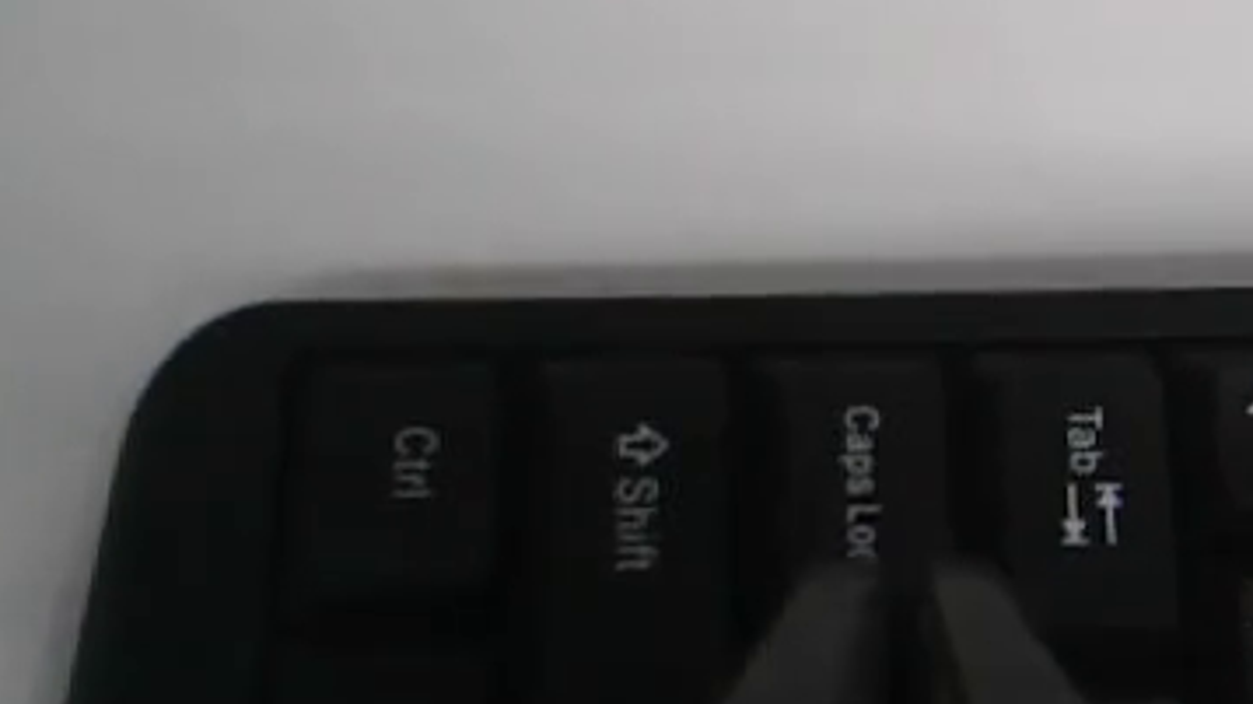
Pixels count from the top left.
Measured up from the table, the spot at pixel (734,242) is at 0.0 centimetres.
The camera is 16.2 centimetres above the table.
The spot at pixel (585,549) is 1.9 centimetres above the table.
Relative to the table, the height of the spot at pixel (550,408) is 1.8 centimetres.
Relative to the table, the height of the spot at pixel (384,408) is 1.7 centimetres.
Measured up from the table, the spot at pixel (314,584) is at 1.7 centimetres.
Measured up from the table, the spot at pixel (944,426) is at 1.9 centimetres.
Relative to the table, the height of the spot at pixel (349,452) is 1.7 centimetres.
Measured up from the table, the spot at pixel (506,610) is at 1.8 centimetres.
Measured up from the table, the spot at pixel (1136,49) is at 0.0 centimetres.
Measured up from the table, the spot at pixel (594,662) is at 1.9 centimetres.
